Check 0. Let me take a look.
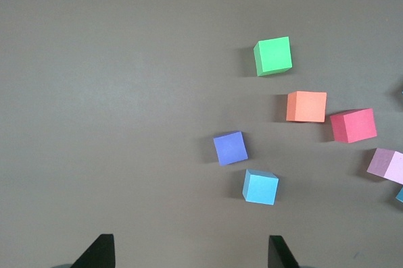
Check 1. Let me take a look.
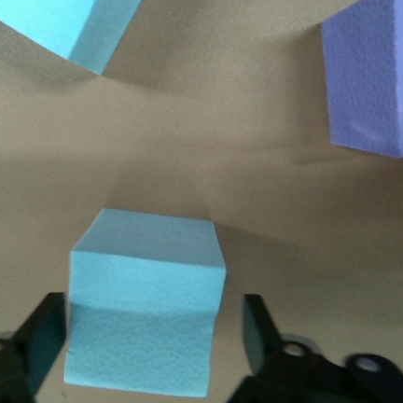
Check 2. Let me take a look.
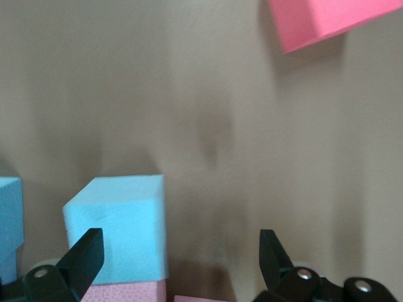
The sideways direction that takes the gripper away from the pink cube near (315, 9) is left.
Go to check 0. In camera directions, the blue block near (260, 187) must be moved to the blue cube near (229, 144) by 6.7 cm left, 8.9 cm up and 0.6 cm back.
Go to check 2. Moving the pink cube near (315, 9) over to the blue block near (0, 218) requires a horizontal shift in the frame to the left.
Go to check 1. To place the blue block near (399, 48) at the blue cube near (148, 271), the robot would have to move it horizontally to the left in the image.
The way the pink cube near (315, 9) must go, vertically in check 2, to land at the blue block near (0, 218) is down.
